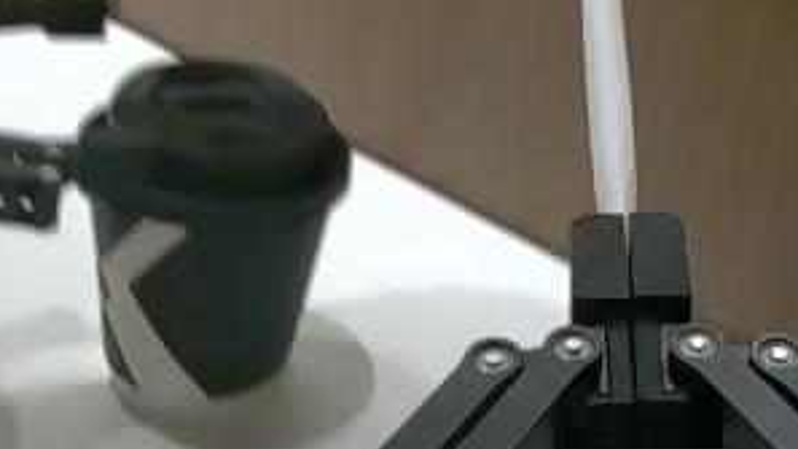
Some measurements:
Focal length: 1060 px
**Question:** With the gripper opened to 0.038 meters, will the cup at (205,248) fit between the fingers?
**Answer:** no

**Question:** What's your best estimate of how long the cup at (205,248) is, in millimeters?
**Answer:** 120 millimeters

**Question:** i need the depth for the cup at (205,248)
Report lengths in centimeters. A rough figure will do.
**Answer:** 34 centimeters

